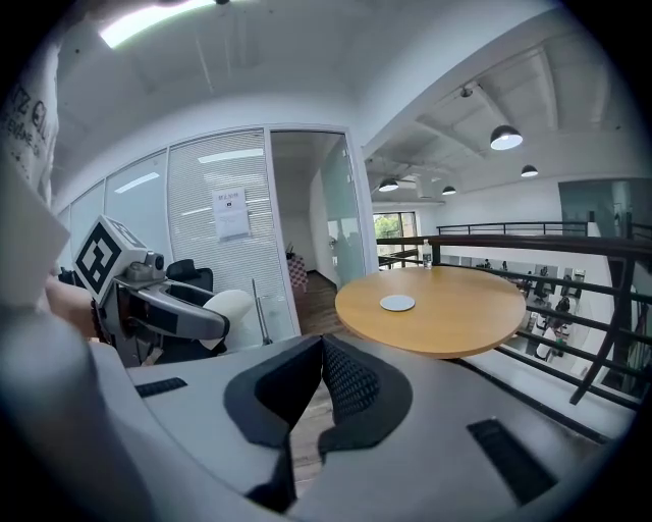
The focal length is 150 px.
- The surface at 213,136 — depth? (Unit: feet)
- approx. 3.7 feet
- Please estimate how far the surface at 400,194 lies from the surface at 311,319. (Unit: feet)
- approx. 18.6 feet
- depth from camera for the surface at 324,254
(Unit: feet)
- approx. 12.2 feet
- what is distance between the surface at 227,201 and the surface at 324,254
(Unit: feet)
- approx. 8.7 feet
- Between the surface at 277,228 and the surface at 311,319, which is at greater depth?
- the surface at 311,319
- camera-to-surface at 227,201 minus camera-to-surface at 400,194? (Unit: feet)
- approx. -13.5 feet
